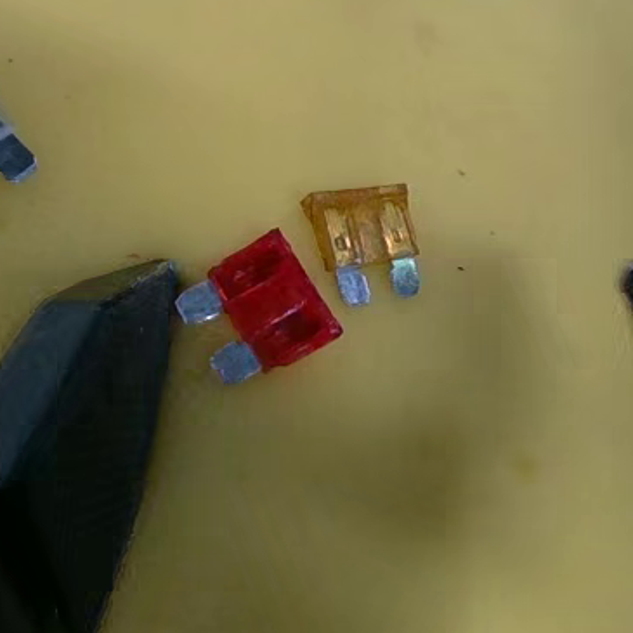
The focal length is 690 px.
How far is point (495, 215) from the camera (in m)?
0.131
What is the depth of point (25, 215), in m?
0.095
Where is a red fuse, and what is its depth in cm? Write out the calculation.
Location: (262, 290)
Opposite edges: (222, 260), (287, 363)
Size in pixels = √((287 - 222)² + (363 - 260)²) = 122 px
Physical size ≈ 1.8 cm
Depth = focal length × physical size / size in pixels = 690 × 1.8 / 122 = 10.2 cm
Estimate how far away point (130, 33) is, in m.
0.114
